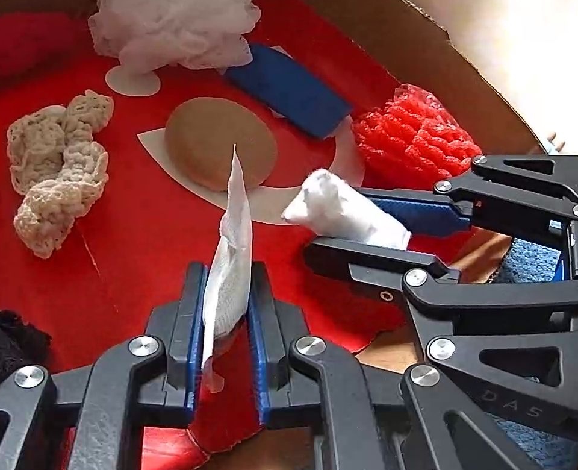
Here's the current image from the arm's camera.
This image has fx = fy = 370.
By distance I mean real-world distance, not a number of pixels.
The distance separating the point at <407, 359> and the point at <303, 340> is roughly 2.0 in.
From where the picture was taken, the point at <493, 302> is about 3.9 in away.
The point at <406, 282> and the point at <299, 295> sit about 2.0 in from each other.
